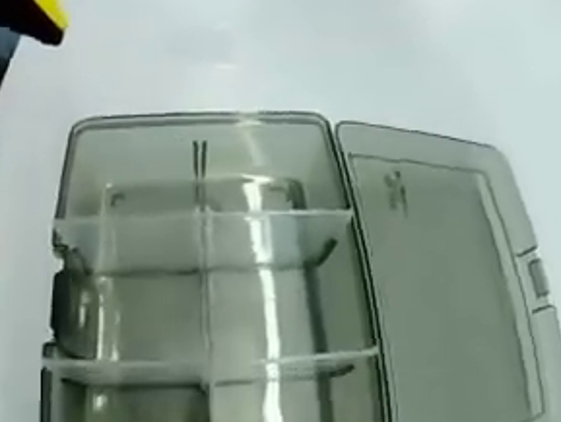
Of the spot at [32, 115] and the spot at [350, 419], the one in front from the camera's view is the spot at [350, 419].
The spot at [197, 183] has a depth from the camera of 8 in.
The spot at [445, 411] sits 6 in from the camera.
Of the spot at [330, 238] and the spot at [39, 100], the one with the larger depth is the spot at [39, 100].
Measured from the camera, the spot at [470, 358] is 7 in away.
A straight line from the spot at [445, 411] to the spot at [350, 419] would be 2 in long.
